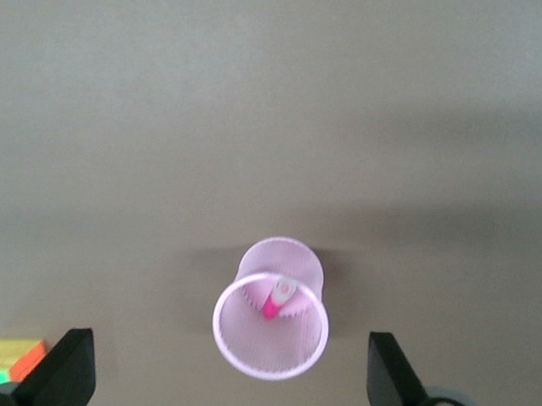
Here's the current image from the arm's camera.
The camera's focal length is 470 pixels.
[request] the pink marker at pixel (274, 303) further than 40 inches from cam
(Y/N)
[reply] N
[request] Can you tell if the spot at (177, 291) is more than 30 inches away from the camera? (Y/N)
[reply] N
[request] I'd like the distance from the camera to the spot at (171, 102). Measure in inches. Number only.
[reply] 16.9
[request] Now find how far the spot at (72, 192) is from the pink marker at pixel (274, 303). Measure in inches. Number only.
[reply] 9.0
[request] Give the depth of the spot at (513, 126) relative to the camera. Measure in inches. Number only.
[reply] 15.8
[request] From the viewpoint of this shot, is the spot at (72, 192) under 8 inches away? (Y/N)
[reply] N
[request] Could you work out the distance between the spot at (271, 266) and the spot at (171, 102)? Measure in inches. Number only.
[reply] 7.1
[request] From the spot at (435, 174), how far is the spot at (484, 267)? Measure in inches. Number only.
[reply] 3.9
